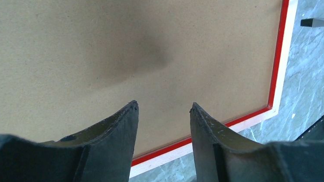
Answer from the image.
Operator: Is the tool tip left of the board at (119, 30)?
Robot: No
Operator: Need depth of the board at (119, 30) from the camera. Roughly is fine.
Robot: About 15 centimetres
